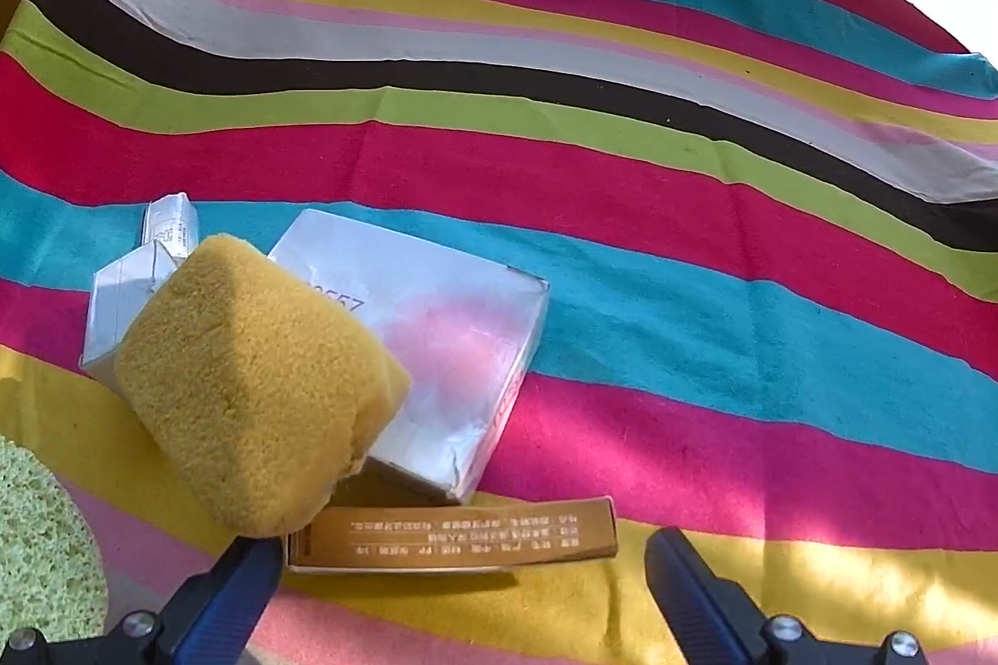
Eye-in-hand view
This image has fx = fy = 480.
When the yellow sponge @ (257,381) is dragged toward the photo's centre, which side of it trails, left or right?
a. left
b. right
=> a
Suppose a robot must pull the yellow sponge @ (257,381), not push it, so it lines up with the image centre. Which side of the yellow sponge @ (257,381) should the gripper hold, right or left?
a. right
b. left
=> a
